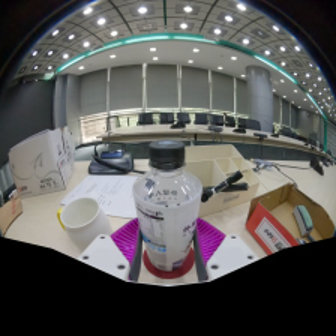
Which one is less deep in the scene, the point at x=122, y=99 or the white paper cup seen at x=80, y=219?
The white paper cup seen at x=80, y=219 is closest.
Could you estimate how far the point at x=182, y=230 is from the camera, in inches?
It's 4.4 in away.
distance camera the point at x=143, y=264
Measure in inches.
About 6.8 in.
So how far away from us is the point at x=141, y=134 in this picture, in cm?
Depth: 157.6 cm.
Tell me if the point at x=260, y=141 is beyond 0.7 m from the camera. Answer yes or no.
Yes
